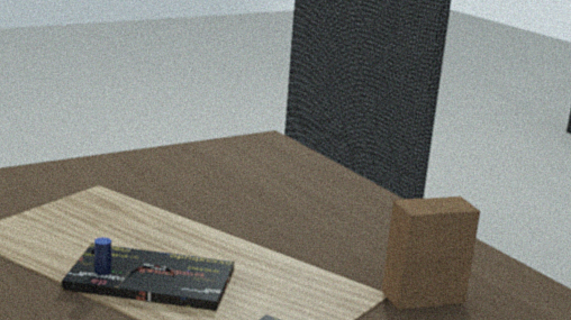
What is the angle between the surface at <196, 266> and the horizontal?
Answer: 0°.
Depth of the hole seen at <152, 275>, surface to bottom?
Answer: 3 mm.
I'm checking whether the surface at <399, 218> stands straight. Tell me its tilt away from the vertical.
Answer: 0°.
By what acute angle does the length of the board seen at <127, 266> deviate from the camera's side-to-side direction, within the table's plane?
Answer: 8°.
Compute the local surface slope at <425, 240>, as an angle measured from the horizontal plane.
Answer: 90°.
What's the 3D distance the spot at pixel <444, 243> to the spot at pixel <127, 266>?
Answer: 370 mm.
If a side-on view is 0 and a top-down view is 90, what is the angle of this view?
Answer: 20°.
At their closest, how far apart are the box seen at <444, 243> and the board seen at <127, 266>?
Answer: 180 mm.
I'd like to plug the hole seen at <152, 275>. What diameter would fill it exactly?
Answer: 52 mm.
